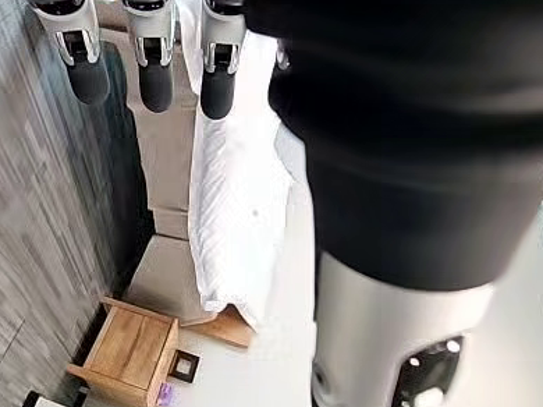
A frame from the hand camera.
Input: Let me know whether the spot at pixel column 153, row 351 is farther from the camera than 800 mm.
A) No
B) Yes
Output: B) Yes
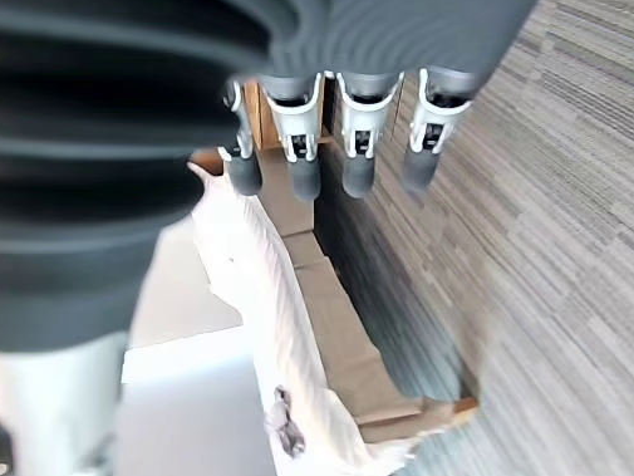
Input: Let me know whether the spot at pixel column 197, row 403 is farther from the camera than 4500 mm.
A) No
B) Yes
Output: A) No
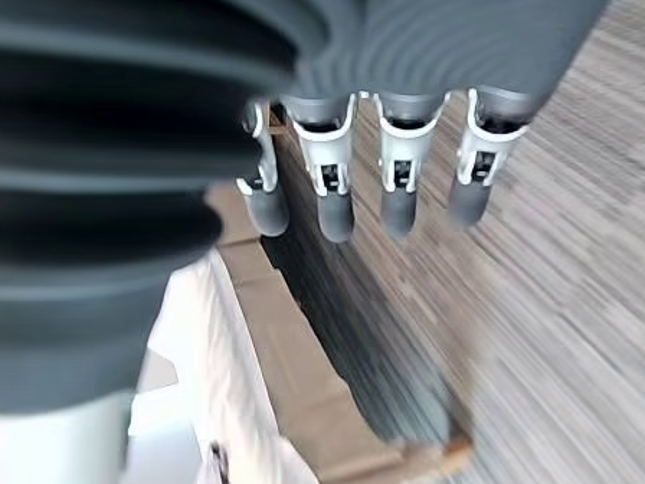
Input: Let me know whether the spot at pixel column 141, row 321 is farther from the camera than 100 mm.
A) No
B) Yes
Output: A) No
